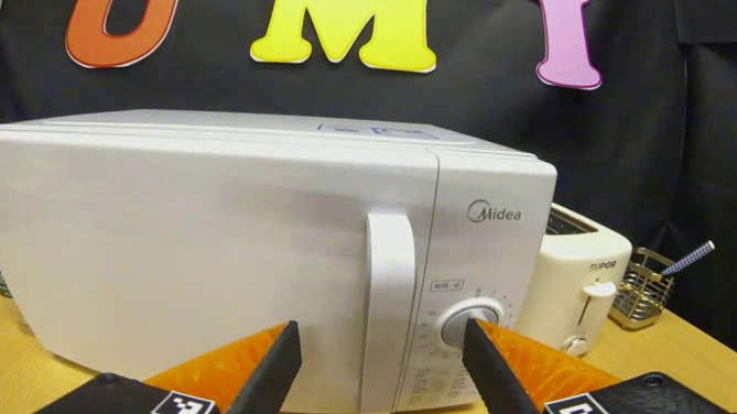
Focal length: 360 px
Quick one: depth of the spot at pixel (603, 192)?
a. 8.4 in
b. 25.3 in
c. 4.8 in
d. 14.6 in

b

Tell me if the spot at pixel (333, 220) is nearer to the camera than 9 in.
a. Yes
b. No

a

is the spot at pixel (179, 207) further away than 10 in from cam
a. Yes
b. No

b

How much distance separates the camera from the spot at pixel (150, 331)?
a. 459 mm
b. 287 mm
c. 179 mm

c

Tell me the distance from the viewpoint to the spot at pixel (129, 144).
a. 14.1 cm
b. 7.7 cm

a

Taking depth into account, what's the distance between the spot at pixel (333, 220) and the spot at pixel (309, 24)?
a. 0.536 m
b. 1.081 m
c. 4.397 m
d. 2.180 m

a

